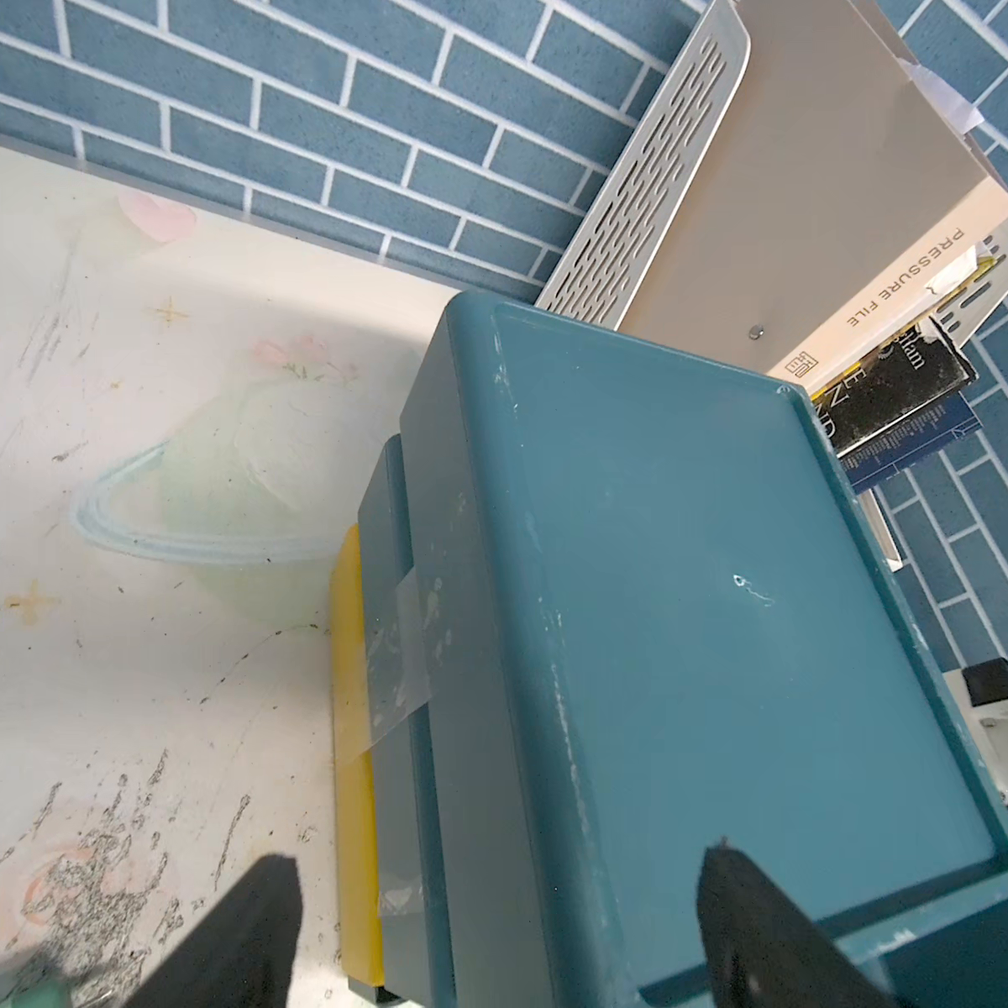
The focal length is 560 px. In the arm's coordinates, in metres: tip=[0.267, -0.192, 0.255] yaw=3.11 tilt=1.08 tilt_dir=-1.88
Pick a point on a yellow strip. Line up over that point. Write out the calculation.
Yellow strip: pixel (351, 711)
Spot straight below the gripper: (274, 892)
Error right in the picture ≈ 0.016 m
Error up in the picture ≈ 0.074 m
Picture right, in the arm's axes = (cos(yaw), sin(yaw)) = (cos(3.11), sin(3.11)) = (-1.000, 0.032)
Picture up, in the arm's axes = (-sin(yaw), cos(yaw)) = (-0.032, -1.000)
Move = error right × picture right + error up × picture up = 0.016 × (-1.000, 0.032) + 0.074 × (-0.032, -1.000) = (-0.018, -0.073) m
Target = tip + move = (0.267, -0.192) + (-0.018, -0.073) = (0.249, -0.265) m
Length of the move = √((-0.018)² + (-0.073)²) = 0.075 m
Lined up already (within 0.02 m)? 0.075 ≥ 0.02, so no
